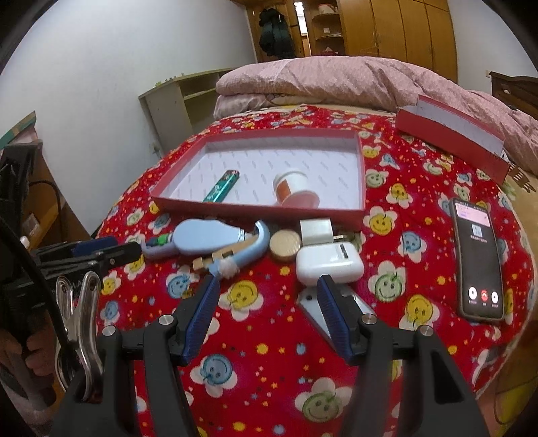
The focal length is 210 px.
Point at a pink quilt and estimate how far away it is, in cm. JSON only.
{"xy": [372, 82], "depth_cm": 54.9}
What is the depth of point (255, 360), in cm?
13.8
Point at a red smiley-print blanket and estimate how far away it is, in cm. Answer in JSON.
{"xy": [264, 373], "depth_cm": 13.0}
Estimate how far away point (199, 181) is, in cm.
31.2
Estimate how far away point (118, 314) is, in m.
0.182
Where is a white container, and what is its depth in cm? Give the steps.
Position in the image: (292, 188)
Opposite edges: (277, 201), (309, 185)
Apparent span = sqrt((309 - 277)^2 + (201 - 185)^2) = 36 px
Physical span: about 3.6 cm
Distance from the camera = focal length * physical span / apparent span = 210 * 3.6 / 36 = 21.0 cm
